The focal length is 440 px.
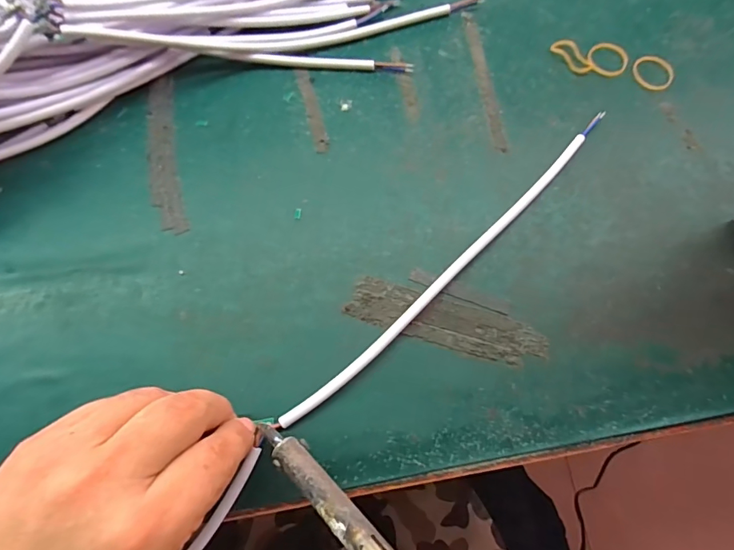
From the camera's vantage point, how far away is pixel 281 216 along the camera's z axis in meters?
0.292

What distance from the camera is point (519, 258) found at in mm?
273

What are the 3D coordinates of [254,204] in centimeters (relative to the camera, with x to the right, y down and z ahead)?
(-7.3, -4.7, 29.6)

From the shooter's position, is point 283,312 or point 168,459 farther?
point 283,312

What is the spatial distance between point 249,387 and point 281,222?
0.105 m

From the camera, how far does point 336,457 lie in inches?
9.42

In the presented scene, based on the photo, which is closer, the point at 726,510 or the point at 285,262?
the point at 285,262

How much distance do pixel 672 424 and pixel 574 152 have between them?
18.4 centimetres

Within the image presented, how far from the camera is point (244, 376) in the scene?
0.845 feet

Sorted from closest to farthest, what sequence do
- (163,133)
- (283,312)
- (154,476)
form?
(154,476) → (283,312) → (163,133)

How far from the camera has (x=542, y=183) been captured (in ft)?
0.932

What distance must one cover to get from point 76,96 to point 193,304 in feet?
0.578

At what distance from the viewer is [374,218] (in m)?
0.290

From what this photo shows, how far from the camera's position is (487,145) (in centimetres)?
30.4

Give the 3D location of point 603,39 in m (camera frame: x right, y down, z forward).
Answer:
(0.190, -0.189, 0.332)

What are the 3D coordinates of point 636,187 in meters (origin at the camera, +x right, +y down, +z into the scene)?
(0.188, -0.061, 0.286)

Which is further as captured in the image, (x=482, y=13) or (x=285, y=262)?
(x=482, y=13)

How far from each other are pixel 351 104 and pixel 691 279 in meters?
0.261

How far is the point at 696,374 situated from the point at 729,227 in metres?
0.109

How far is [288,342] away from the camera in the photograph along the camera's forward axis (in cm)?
26.3

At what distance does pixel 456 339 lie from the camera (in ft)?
0.840

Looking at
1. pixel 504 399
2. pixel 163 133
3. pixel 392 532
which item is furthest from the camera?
pixel 392 532

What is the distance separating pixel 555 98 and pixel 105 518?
0.352m
